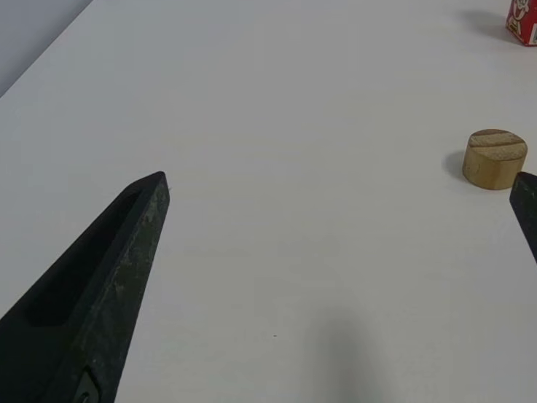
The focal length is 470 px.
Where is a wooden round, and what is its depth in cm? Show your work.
Location: (495, 159)
Opposite edges: (486, 188), (501, 130)
Apparent size = sqrt((501 - 486)^2 + (188 - 130)^2) = 60 px
Real size ≈ 3.5 cm
Depth = focal length * real size / apparent size = 470 * 3.5 / 60 = 27.4 cm
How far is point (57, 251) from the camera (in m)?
0.24
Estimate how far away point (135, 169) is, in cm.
29.3
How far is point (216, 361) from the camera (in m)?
0.19
